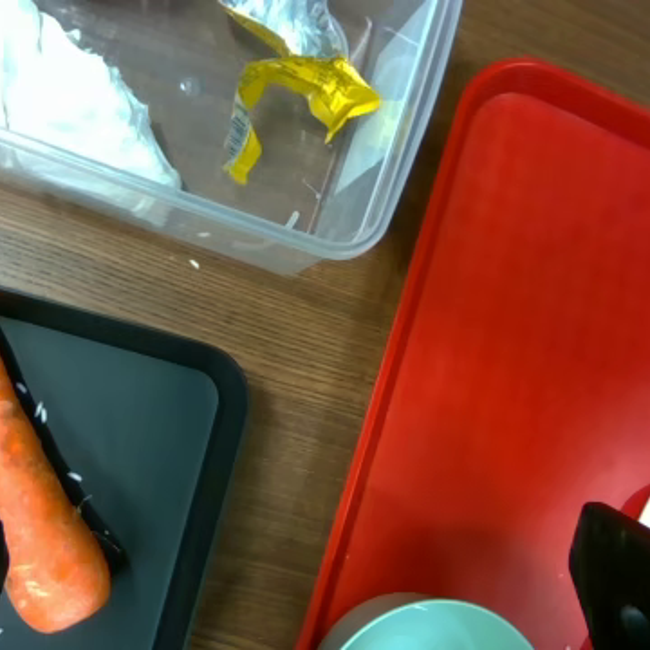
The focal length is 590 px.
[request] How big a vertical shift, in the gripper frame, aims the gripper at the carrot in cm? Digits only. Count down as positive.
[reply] 12.0
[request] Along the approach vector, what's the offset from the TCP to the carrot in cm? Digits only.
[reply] 9.0
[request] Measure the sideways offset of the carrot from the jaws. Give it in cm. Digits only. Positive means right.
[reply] -9.2
